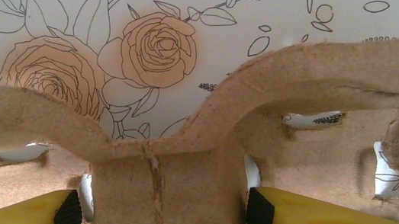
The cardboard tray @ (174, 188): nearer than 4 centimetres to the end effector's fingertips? yep
